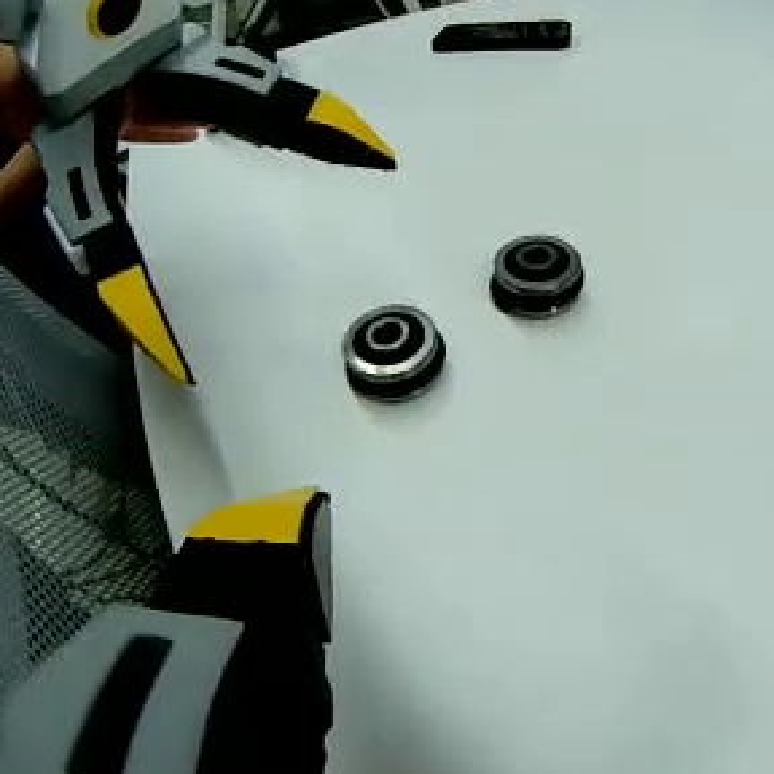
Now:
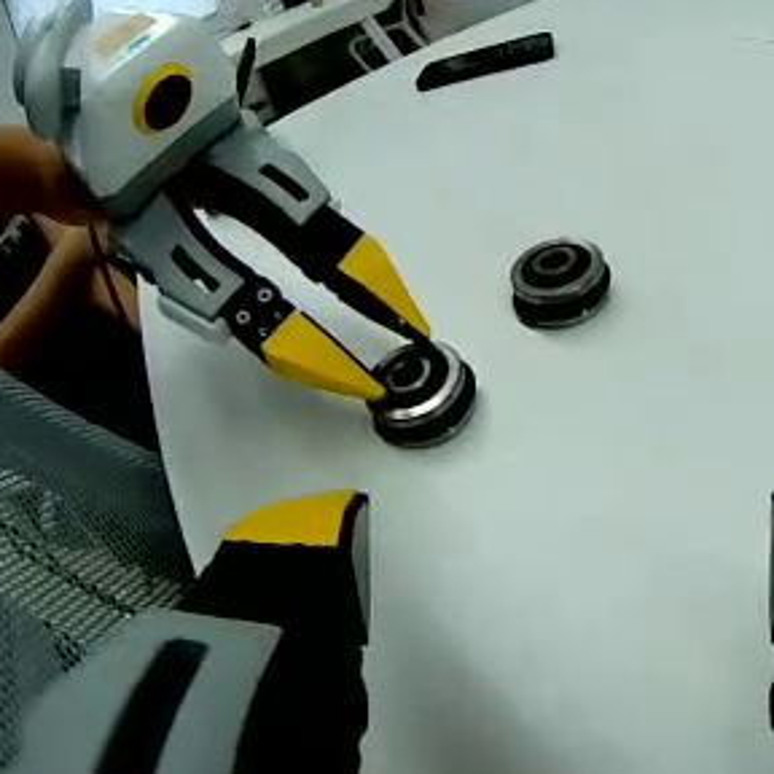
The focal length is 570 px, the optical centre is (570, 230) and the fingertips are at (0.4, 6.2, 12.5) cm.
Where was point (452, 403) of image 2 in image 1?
[422, 369]
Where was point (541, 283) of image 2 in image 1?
[521, 274]
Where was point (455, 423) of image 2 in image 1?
[422, 387]
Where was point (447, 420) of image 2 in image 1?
[416, 383]
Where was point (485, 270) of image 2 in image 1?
[470, 248]
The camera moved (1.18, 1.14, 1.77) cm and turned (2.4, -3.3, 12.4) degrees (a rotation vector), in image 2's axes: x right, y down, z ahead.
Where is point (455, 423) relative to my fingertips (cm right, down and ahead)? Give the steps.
Match in image 1: (422, 387)
Lens distortion: small
Corrected for the turn = (422, 387) rotated by (-2.4, 3.3, -12.4) degrees = (494, 436)
Disparity in x = 494 - 455 = 39 px
Pixels from centre = 494 - 570 = -76 px
Depth = (focal length × move right - pixels from centre × move ahead) / disparity = (570 × 1.18 - (-76) × 1.77) / 39 = (672.6 - (-134.52)) / 39 = 807.12 / 39 = 20.7 cm
Right of the camera ≈ -4.4 cm
Down from the camera ≈ 7.4 cm
From the fingertips = (right, down, depth) - fingertips = (-4.4, 7.4, 20.7) - (0.4, 6.2, 12.5) = (-4.8, 1.2, 8.2) cm
If I closed now, would that point be between the fingertips? no
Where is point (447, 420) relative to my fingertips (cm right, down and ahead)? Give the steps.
Match in image 1: (416, 383)
Lens distortion: small
Corrected for the turn = (416, 383) rotated by (-2.4, 3.3, -12.4) degrees = (488, 433)
Disparity in x = 488 - 447 = 41 px
Pixels from centre = 488 - 570 = -82 px
Depth = (focal length × move right - pixels from centre × move ahead) / disparity = (570 × 1.18 - (-82) × 1.77) / 41 = (672.6 - (-145.14)) / 41 = 817.74 / 41 = 19.9 cm
Right of the camera ≈ -4.6 cm
Down from the camera ≈ 7.1 cm
From the fingertips = (right, down, depth) - fingertips = (-4.6, 7.1, 19.9) - (0.4, 6.2, 12.5) = (-5.0, 0.9, 7.4) cm
If I closed now, would that point be between the fingertips? no
